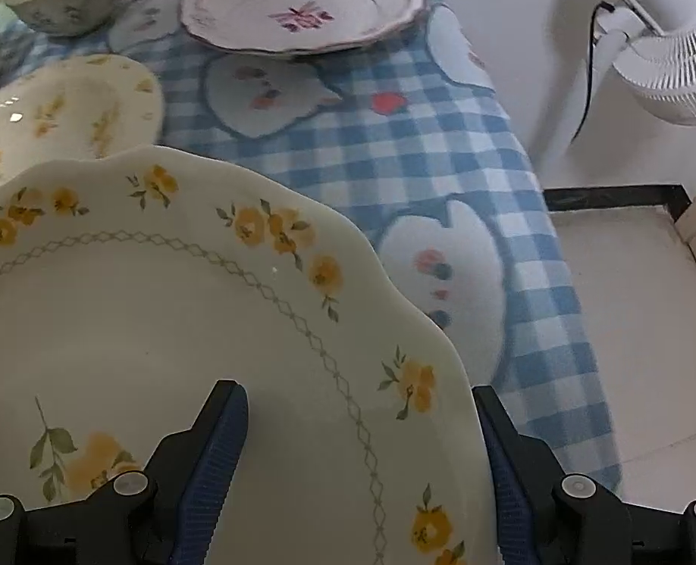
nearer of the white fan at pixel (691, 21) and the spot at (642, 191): The white fan at pixel (691, 21)
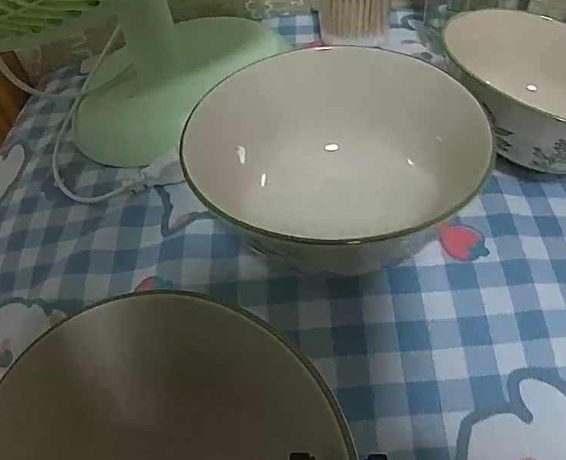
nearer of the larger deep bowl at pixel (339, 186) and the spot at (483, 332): The spot at (483, 332)
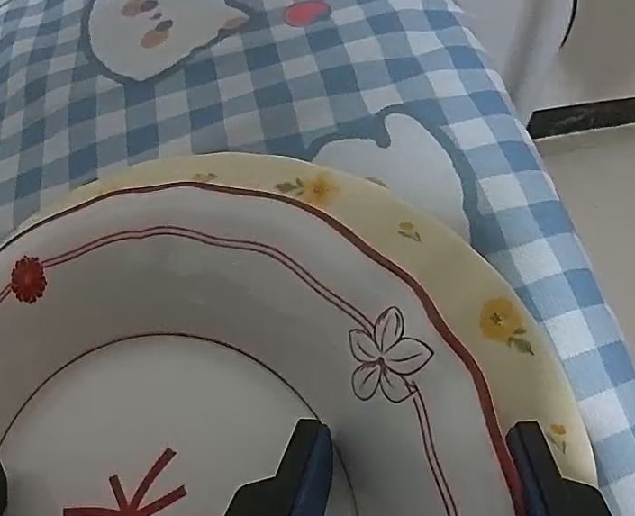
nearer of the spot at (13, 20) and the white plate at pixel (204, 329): The white plate at pixel (204, 329)
